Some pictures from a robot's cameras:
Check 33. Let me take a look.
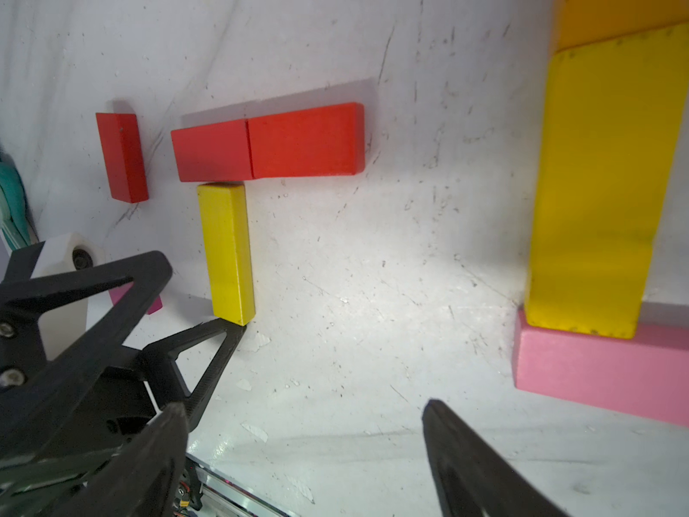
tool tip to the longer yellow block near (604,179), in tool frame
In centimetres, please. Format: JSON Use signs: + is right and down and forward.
{"right_cm": 9.6, "down_cm": -6.6, "forward_cm": 3.1}
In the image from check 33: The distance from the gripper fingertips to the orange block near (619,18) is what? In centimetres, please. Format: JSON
{"result_cm": 14.4}
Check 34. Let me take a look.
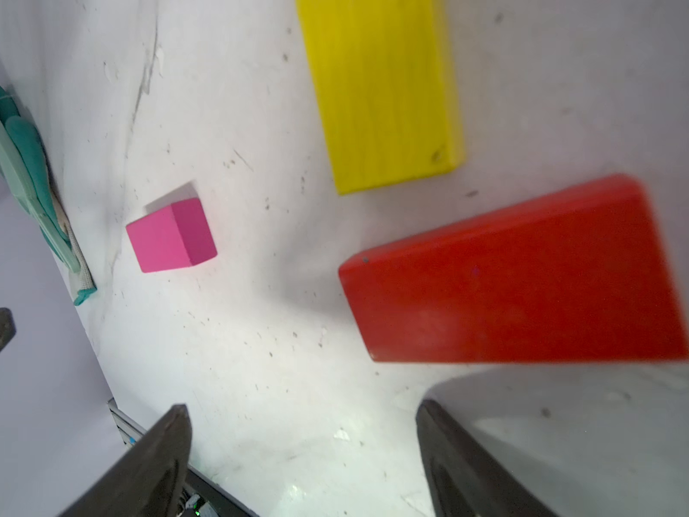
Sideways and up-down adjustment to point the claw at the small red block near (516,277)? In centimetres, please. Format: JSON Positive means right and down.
{"right_cm": 4.5, "down_cm": -5.6}
